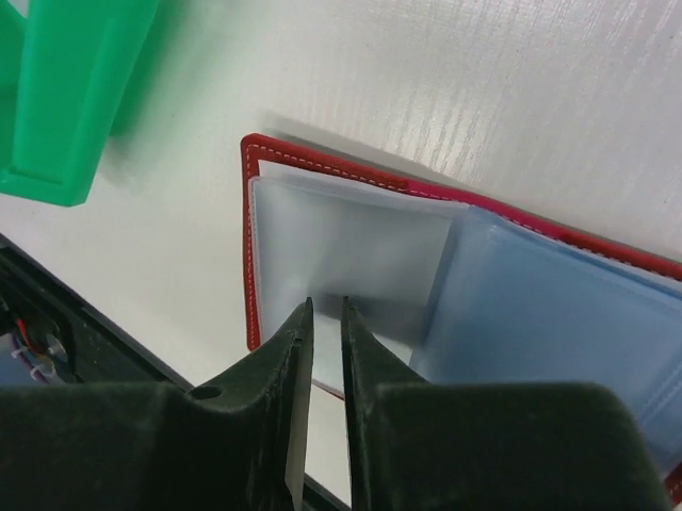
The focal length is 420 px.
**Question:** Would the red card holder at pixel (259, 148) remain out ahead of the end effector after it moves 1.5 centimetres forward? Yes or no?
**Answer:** yes

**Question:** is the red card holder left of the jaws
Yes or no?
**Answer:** yes

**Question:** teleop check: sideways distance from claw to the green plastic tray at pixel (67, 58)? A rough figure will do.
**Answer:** left by 8 centimetres

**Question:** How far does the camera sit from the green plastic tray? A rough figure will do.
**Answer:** 13 centimetres

